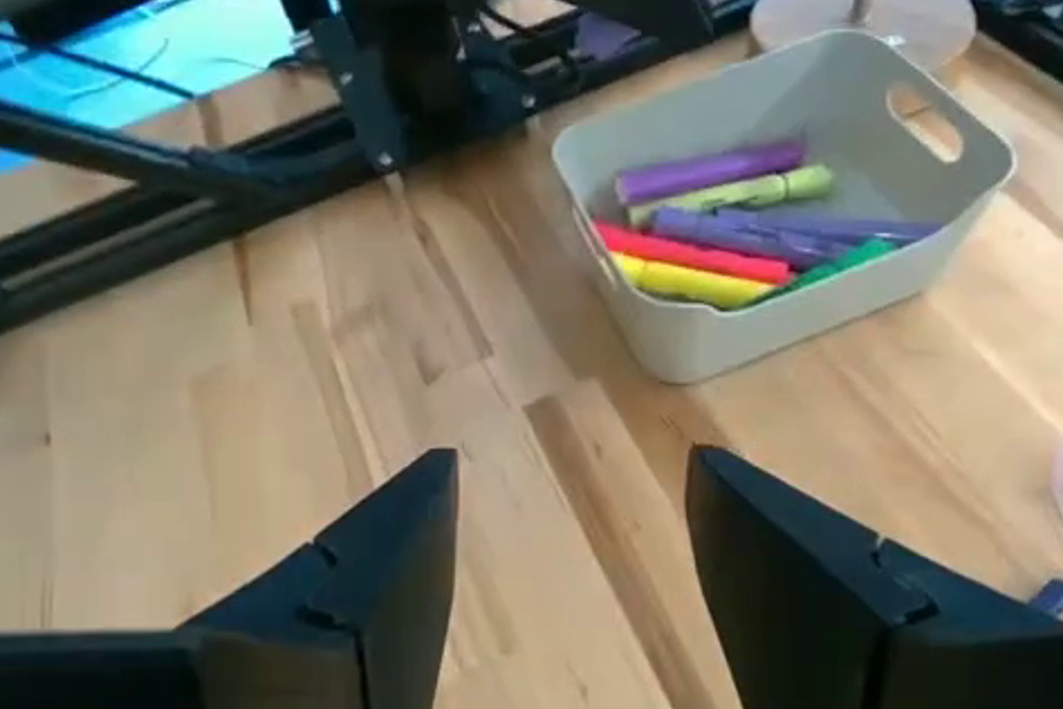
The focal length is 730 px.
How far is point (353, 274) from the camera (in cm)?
46.7
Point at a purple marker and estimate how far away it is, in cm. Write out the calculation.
Position in the image: (664, 180)
Edge pixels: (617, 190), (803, 150)
Apparent span = √((803 − 617)² + (190 − 150)²) = 190 px
True span ≈ 11.9 cm
Depth = focal length × true span ÷ apparent span = 730 × 11.9 ÷ 190 = 45.7 cm
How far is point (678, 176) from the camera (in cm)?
43.0
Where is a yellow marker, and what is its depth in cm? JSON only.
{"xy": [673, 281], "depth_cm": 40.1}
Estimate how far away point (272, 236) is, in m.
0.499
